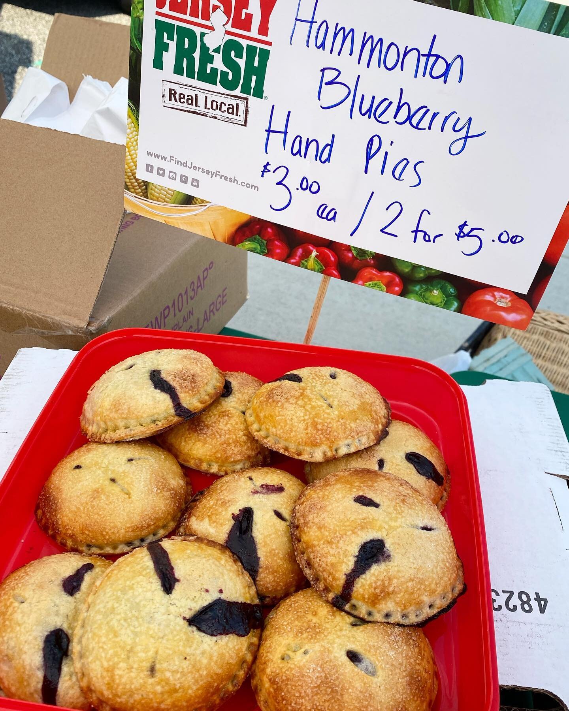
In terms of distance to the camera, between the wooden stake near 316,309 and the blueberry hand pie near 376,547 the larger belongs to the wooden stake.
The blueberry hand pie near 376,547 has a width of 0.10 m.
